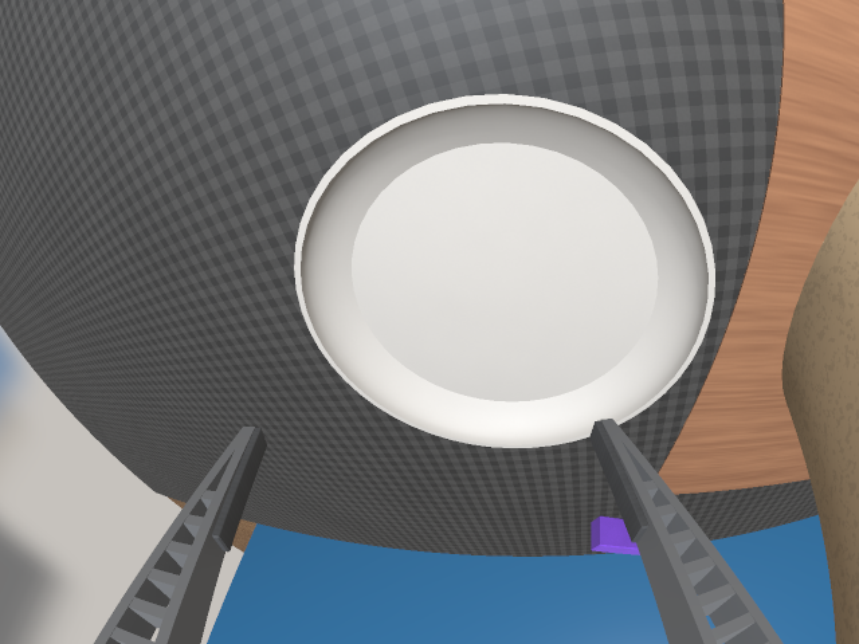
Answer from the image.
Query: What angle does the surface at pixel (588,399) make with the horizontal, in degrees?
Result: 34 degrees
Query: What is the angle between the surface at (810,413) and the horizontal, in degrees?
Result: 87 degrees
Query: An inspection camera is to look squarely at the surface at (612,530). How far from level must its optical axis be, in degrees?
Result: 0 degrees
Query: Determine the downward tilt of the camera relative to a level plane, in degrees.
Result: 49 degrees
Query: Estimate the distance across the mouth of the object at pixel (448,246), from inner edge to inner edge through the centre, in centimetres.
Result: 12.9 centimetres
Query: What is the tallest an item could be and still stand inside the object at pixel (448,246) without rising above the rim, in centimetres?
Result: 1.3 centimetres
